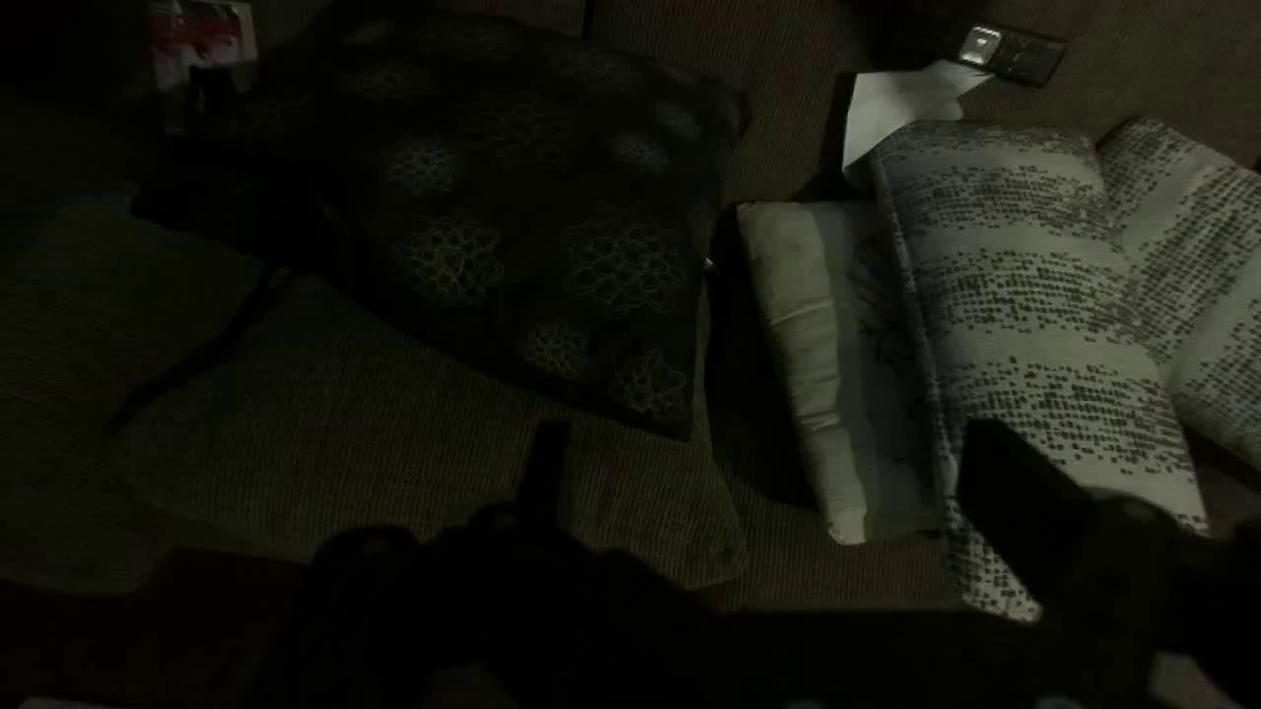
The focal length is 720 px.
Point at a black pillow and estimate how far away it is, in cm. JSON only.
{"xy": [497, 154], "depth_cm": 55.5}
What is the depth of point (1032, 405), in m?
0.611
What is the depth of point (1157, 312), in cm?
82.2
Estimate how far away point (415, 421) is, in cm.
64.5
